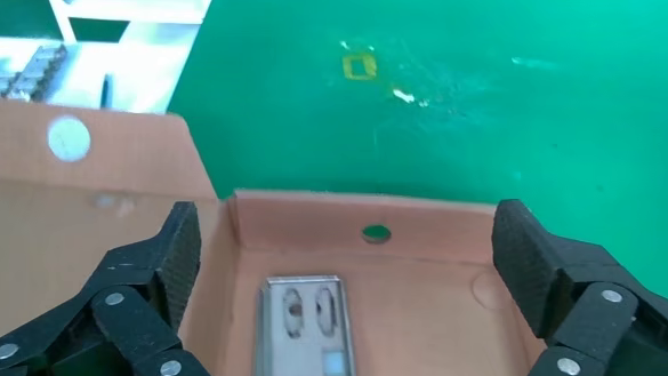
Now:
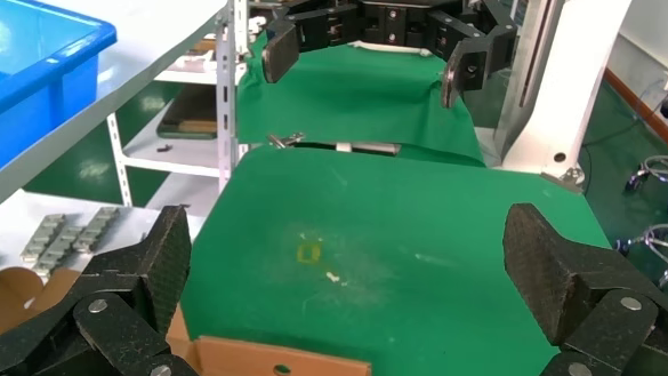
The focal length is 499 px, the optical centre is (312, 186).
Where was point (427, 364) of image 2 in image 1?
[579, 203]
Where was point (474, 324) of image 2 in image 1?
[625, 143]
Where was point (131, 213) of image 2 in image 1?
[82, 49]
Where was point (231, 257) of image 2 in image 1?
[247, 80]
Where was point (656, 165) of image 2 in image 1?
out of view
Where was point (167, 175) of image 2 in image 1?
[126, 24]
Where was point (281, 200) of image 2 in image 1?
[302, 1]
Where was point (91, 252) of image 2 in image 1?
[36, 104]
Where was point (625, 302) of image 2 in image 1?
on the gripper
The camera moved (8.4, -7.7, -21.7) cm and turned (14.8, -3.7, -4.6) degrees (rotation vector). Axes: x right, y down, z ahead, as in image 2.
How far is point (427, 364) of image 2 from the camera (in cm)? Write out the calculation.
Same point in image 1: (579, 203)
Lens distortion: small
With the camera's turn undone = (579, 203) rotated by (-14.8, 3.7, 4.6) degrees = (629, 365)
Parallax in x = 629 − 427 = 202 px
Pixels from centre = 629 − 312 = 317 px
Depth = (focal length × move right − pixels from centre × move ahead) / parallax = (499 × 8.4 − 317 × (-21.7)) / 202 = (4191.6 − (-6878.9)) / 202 = 11070.5 / 202 = 54.8 cm
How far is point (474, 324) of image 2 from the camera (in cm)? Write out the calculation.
Same point in image 1: (625, 143)
Lens distortion: small
With the camera's turn undone = (625, 143) rotated by (-14.8, 3.7, 4.6) degrees = (676, 302)
Parallax in x = 676 − 474 = 202 px
Pixels from centre = 676 − 312 = 364 px
Depth = (focal length × move right − pixels from centre × move ahead) / parallax = (499 × 8.4 − 364 × (-21.7)) / 202 = (4191.6 − (-7898.8)) / 202 = 12090.4 / 202 = 59.9 cm
